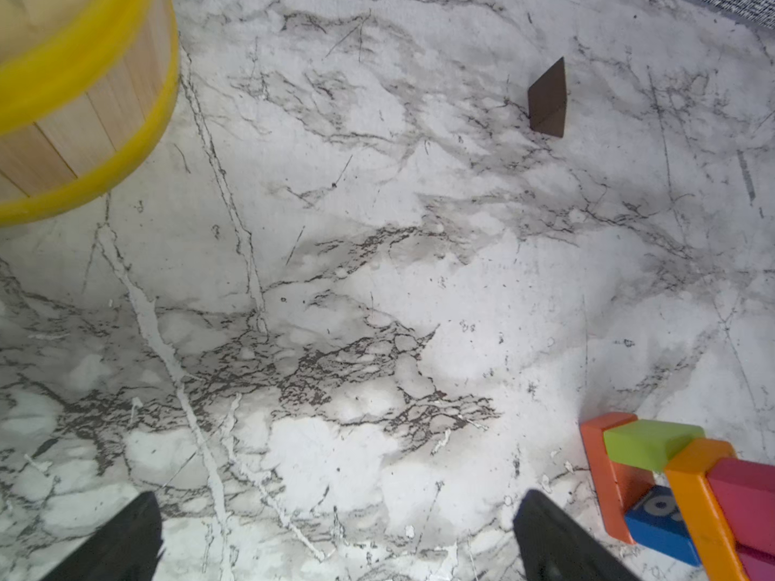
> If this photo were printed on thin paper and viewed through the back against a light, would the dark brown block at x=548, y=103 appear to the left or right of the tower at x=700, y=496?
right
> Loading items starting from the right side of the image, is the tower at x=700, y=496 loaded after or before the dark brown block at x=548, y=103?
before
